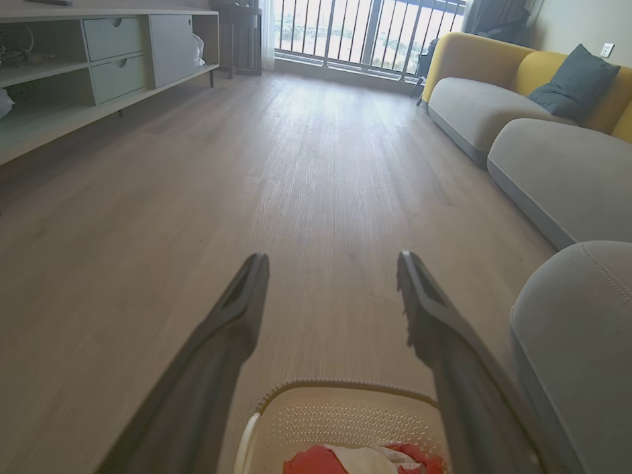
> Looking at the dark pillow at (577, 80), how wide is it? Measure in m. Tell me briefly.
Around 0.35 m, I'd say.
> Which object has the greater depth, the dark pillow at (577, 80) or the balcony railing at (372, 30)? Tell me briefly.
The balcony railing sits farther back.
